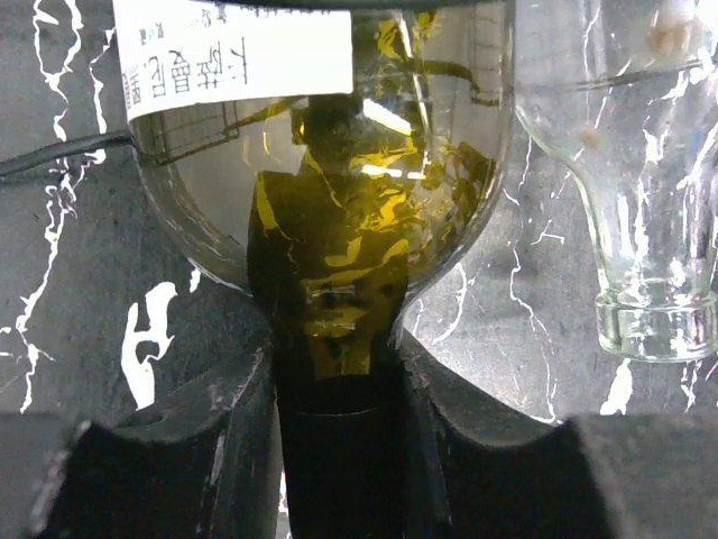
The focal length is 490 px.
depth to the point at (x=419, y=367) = 0.105 metres
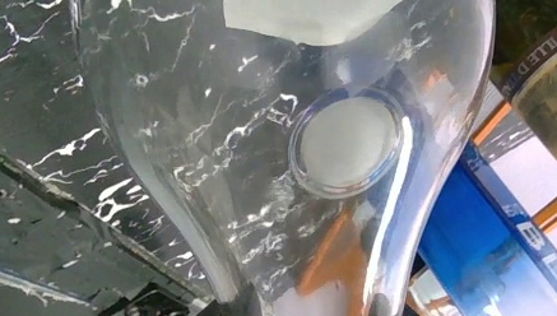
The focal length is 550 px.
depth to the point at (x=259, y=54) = 0.099 metres
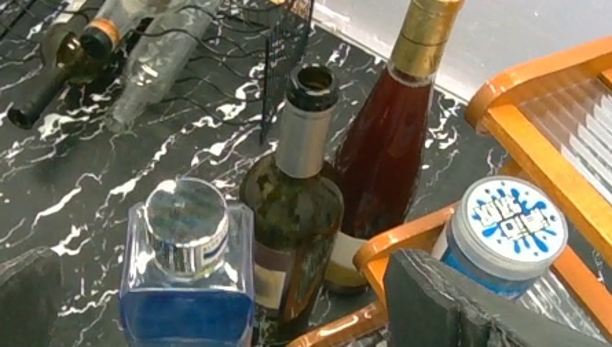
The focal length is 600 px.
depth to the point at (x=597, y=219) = 0.284 metres
